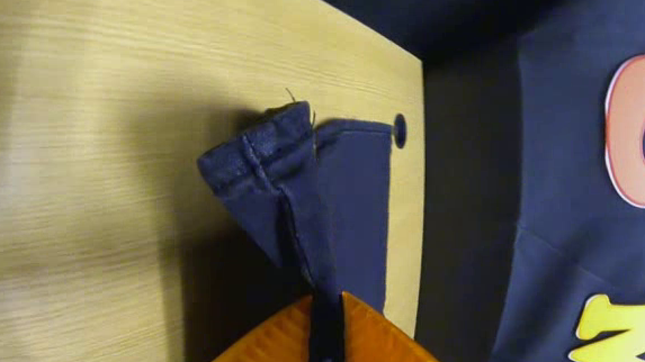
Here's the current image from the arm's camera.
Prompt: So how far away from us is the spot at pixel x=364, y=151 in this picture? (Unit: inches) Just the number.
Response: 14.9

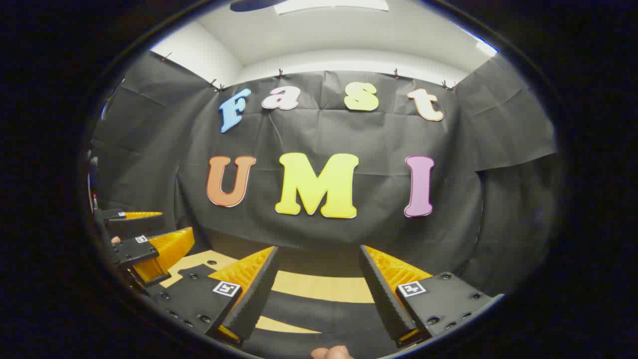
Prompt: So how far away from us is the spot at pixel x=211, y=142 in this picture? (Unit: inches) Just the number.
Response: 32.6

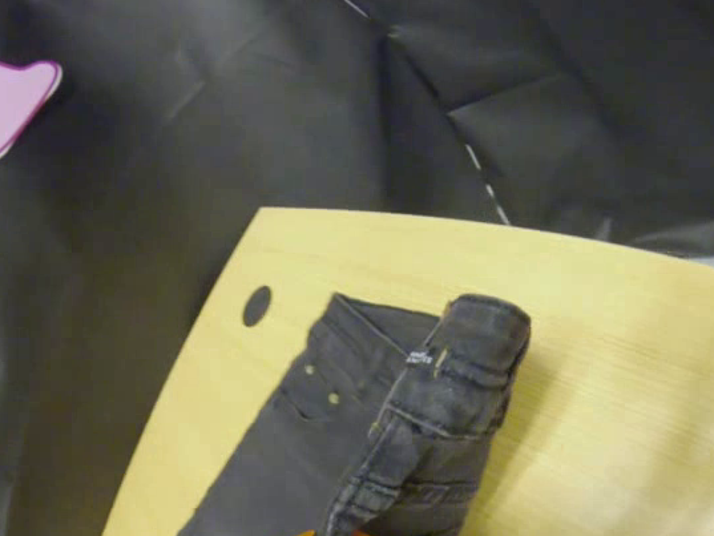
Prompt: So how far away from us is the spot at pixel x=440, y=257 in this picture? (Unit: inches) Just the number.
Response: 13.2

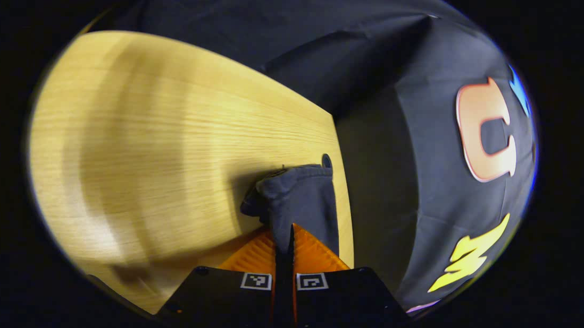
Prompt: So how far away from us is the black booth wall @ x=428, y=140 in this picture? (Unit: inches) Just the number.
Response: 11.1

